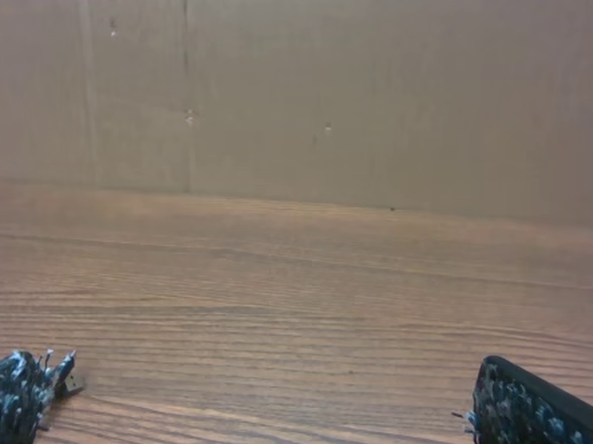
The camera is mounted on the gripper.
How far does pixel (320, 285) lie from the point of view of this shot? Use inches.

17.7 inches

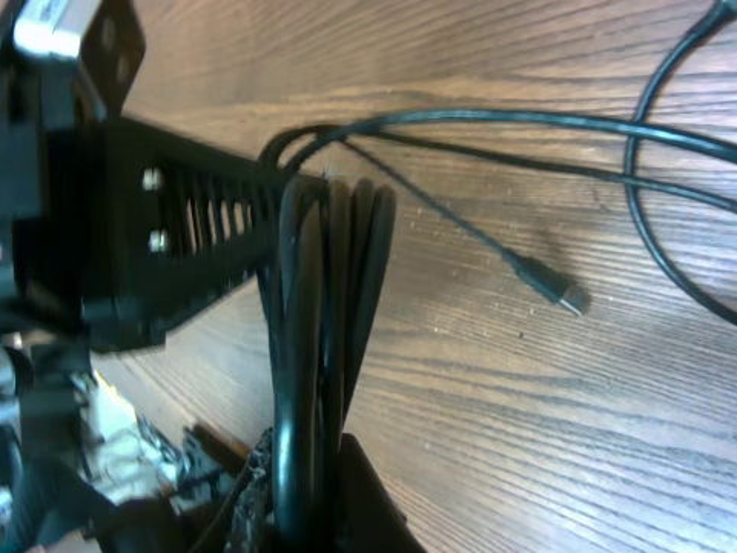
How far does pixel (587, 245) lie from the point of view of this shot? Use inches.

10.6 inches

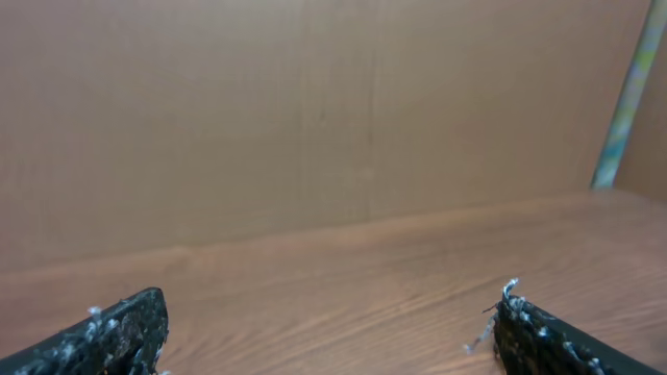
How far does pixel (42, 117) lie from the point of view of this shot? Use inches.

20.0 inches

